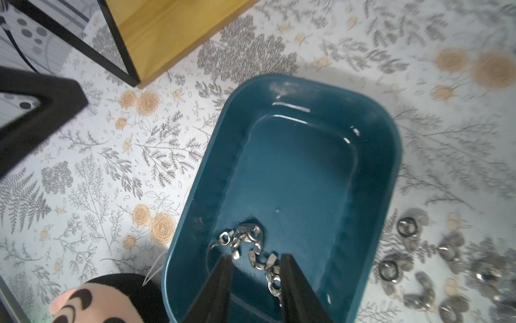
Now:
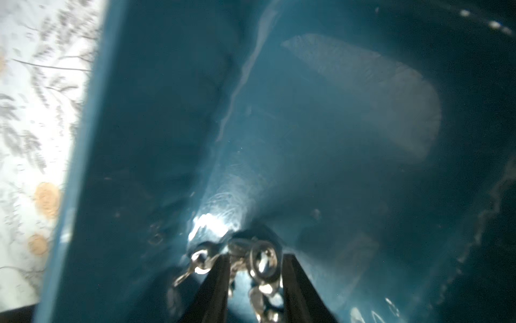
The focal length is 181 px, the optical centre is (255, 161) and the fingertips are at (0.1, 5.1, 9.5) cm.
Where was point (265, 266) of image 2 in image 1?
[256, 234]
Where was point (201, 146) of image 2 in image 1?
[226, 180]
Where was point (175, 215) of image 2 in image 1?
[212, 213]
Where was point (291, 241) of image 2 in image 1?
[267, 224]
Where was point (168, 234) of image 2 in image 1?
[207, 223]
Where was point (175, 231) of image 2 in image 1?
[211, 222]
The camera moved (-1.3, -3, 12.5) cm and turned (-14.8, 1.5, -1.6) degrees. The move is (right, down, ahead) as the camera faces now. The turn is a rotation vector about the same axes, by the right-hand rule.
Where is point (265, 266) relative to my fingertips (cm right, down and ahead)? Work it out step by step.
Match in image 1: (256, 234)
Lens distortion: small
Corrected for the turn = (256, 234) rotated by (14.8, -1.5, 1.6) degrees = (250, 184)
Disparity in y = 184 − 266 = -82 px
Pixels from centre = 184 − 161 = 23 px
Depth = (focal length × move down − pixels from centre × move ahead) ÷ disparity = (181 × (-3) − 23 × 12.5) ÷ (-82) = (-543 − 287.5) ÷ (-82) = -830.5 ÷ (-82) = 10.1 cm
Right of the camera ≈ 0.5 cm
Down from the camera ≈ 5.5 cm
Offset = (right, down, depth) − fingertips = (0.5, 5.5, 10.1) − (0.1, 5.1, 9.5) = (0.4, 0.4, 0.6) cm
If I closed now, would that point be between the fingertips? yes
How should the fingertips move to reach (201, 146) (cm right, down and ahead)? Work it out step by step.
Match in image 1: (226, 180)
Lens distortion: small
Corrected for the turn = (226, 180) rotated by (14.8, -1.5, 1.6) degrees = (221, 132)
Disparity in x = 221 − 201 = 20 px
Pixels from centre = 221 − 255 = -34 px
Depth = (focal length × move right − pixels from centre × move ahead) ÷ disparity = (181 × (-1.3) − (-34) × 12.5) ÷ 20 = (-235.3 − (-425)) ÷ 20 = 189.7 ÷ 20 = 9.5 cm
Right of the camera = (x − centre x) × depth ÷ focal length = (201 − 255) × 9.5 ÷ 181 = -2.8 cm
Down from the camera = (y − centre y) × depth ÷ focal length = (146 − 161) × 9.5 ÷ 181 = -0.8 cm
Offset = (right, down, depth) − fingertips = (-2.8, -0.8, 9.5) − (0.1, 5.1, 9.5) = (-2.9, -5.9, 0.0) cm
If I closed now, would that point be between the fingertips? no
